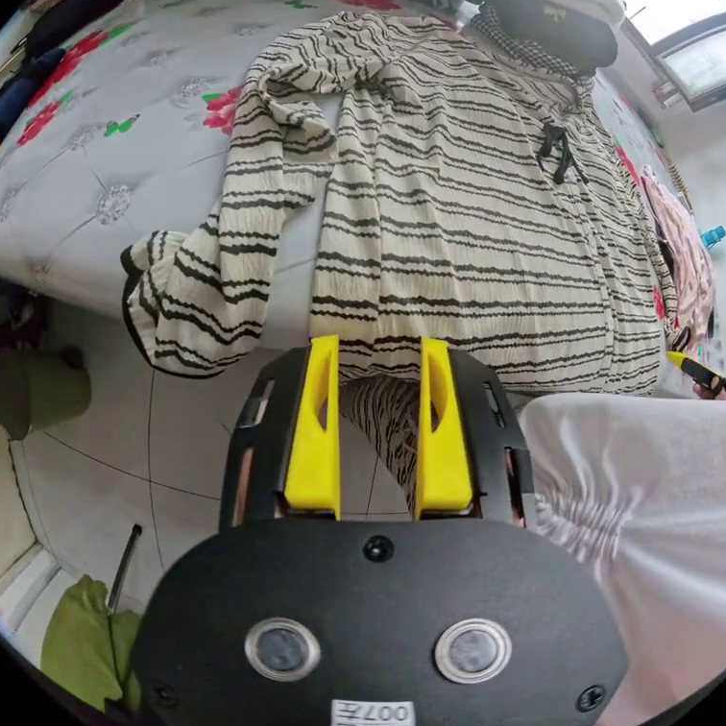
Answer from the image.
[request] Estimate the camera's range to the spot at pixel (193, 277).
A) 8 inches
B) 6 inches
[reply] B
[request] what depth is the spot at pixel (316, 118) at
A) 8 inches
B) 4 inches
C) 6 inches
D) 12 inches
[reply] C
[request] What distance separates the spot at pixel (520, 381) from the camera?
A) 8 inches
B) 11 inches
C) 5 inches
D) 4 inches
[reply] A
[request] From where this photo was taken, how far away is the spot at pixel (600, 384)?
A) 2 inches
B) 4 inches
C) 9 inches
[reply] C
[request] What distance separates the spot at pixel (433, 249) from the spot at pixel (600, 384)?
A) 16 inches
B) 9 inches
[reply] B
